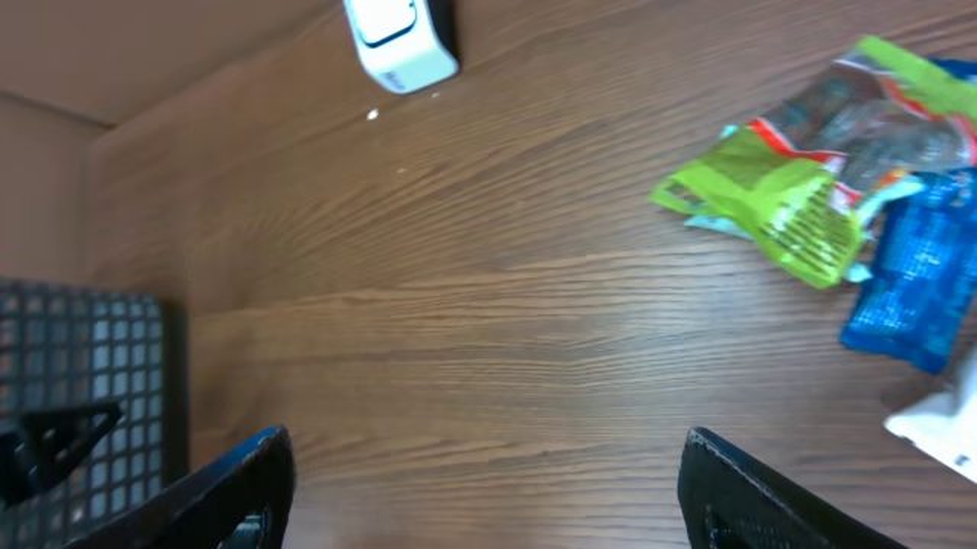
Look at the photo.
(1) Sideways, where's the blue wrapper at [918, 292] compared to the fingertips? Give it in cm.
Solution: 26.3 cm right
(2) Advance the TCP 36 cm along its approach direction: would it remain short of the blue wrapper at [918, 292]? Answer yes or no.
Solution: no
